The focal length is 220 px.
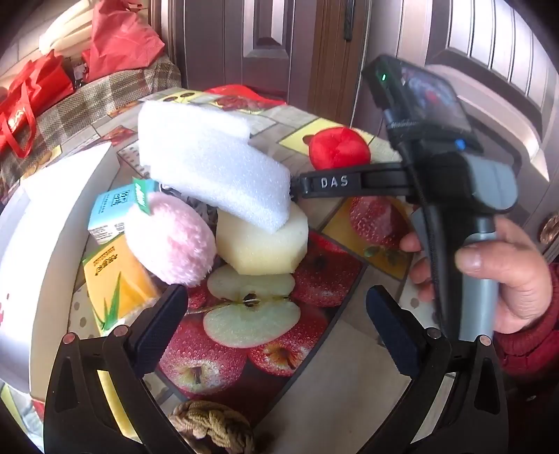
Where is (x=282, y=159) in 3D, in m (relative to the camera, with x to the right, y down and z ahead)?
(0.007, -0.089, 0.267)

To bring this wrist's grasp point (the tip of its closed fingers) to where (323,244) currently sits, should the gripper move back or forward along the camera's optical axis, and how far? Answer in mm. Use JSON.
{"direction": "forward", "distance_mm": 55}

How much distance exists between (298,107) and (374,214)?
0.616m

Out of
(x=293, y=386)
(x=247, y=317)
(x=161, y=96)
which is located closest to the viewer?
(x=293, y=386)

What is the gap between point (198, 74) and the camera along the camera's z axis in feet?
2.046

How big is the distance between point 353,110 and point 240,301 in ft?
1.656

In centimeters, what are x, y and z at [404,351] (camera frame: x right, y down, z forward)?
(5.1, 4.9, 6.4)

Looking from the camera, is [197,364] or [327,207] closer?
[197,364]

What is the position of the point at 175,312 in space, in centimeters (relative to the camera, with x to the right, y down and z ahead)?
(-4.8, 3.9, 8.8)

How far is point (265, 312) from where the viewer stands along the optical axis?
0.143 metres

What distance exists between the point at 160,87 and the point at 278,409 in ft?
2.705

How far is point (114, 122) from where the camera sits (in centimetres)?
36.4

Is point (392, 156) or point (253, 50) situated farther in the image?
point (253, 50)

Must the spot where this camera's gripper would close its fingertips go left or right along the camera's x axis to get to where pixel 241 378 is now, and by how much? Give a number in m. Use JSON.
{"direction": "left", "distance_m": 0.022}

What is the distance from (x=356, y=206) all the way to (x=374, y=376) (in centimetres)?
16.8

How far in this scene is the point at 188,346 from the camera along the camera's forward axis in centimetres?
12.2

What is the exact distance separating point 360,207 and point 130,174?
11.54 inches

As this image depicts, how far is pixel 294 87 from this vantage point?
0.628m

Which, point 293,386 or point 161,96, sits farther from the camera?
point 161,96

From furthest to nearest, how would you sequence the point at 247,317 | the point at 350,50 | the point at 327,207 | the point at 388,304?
the point at 350,50
the point at 327,207
the point at 247,317
the point at 388,304

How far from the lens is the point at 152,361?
63 mm

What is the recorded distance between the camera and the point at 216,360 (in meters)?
0.118

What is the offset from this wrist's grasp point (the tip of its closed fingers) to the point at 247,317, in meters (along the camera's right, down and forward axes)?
(-0.020, 0.027, 0.010)

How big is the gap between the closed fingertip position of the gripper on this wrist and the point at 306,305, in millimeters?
36

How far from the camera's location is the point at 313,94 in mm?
473

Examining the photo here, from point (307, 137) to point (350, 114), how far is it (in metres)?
0.242

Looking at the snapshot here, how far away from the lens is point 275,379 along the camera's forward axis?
114 millimetres
